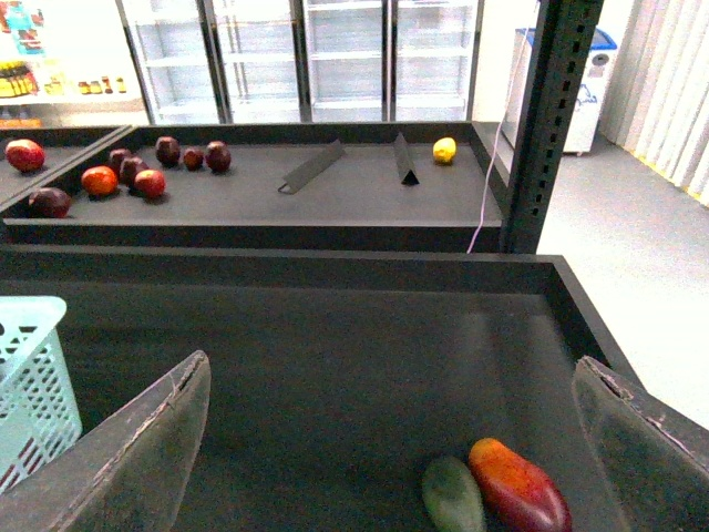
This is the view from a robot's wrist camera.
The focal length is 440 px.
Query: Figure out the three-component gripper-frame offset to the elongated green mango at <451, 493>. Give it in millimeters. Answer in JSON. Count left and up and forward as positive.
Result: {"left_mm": -90, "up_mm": -350, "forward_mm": 197}
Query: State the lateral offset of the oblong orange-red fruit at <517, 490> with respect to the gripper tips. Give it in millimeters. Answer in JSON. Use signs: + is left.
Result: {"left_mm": -159}
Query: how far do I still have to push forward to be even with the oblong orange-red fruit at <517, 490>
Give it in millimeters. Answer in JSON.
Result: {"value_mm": 201}
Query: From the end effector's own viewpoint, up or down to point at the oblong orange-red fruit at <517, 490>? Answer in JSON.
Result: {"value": "down"}
